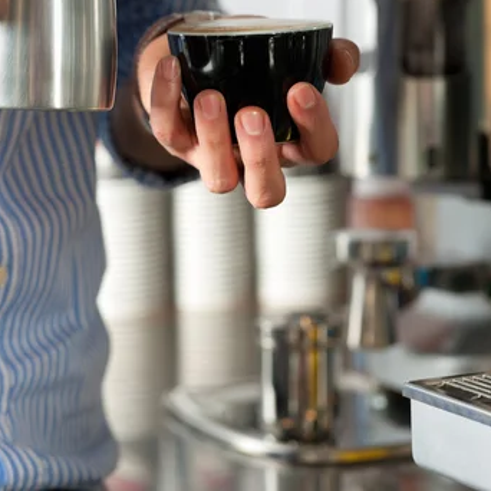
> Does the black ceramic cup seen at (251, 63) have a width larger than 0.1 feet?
Yes.
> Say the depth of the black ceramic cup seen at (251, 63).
The camera is 4.0 feet from the black ceramic cup seen at (251, 63).
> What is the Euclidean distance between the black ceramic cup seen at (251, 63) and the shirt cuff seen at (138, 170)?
Roughly 1.1 feet.
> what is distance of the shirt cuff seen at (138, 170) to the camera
Depth: 5.1 feet.
